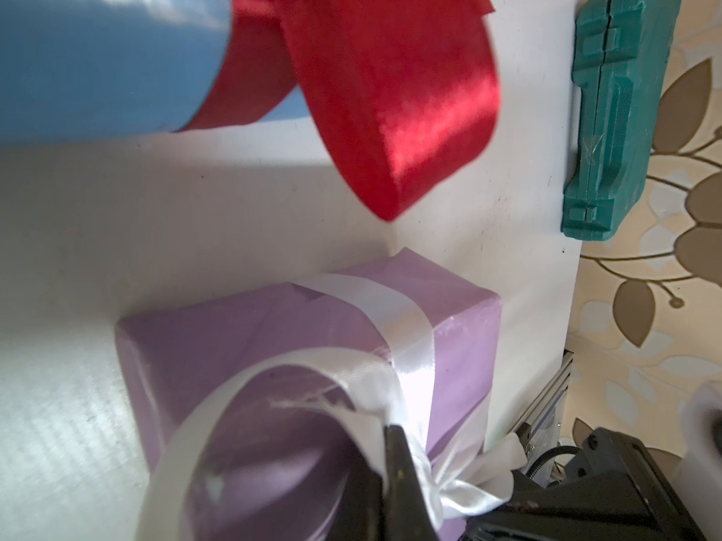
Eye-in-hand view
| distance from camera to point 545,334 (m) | 0.43 |
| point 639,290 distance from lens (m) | 0.47 |
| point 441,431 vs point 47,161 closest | point 47,161 |
